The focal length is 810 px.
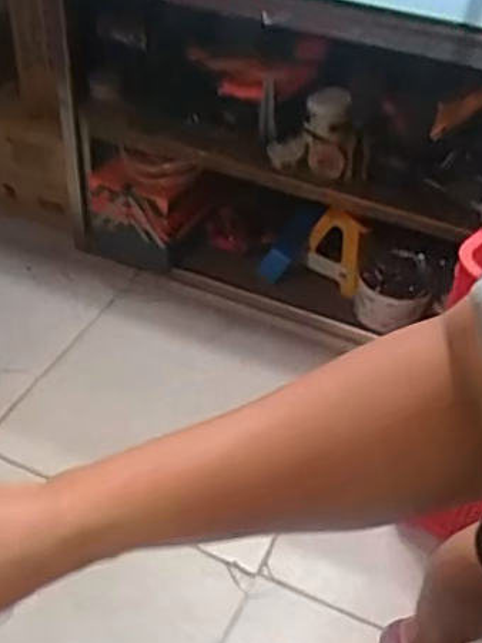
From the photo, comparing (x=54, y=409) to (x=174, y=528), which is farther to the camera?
(x=54, y=409)

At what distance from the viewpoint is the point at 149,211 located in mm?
1616

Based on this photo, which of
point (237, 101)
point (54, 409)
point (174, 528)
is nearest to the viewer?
point (174, 528)

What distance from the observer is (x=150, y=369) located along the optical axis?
1.53 metres

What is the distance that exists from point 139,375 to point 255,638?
21.27 inches

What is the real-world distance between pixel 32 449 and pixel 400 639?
0.70 m

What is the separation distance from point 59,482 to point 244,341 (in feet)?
4.17

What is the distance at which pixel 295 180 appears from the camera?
4.818 feet

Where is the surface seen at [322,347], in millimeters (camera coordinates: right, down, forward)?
(160, 55, 1612)

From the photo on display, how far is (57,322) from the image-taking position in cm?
167.0

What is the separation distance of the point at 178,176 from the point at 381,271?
0.43 m

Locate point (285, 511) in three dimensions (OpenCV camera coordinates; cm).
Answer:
(2.0, 8.6, 35.9)

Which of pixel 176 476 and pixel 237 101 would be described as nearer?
pixel 176 476

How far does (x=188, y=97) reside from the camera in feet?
5.17

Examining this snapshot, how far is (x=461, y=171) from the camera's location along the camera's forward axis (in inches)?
57.76

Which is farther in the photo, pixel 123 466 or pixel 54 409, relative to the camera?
pixel 54 409

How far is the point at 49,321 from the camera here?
1.67 metres

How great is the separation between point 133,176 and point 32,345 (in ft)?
1.31

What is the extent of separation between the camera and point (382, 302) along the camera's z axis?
5.186ft

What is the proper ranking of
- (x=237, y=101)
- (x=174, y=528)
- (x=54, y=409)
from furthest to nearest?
(x=237, y=101)
(x=54, y=409)
(x=174, y=528)

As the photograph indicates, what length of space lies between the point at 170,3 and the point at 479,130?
57.1 centimetres

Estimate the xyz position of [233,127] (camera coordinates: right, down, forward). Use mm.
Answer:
(-19, -378, 1642)

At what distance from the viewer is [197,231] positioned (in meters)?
1.71
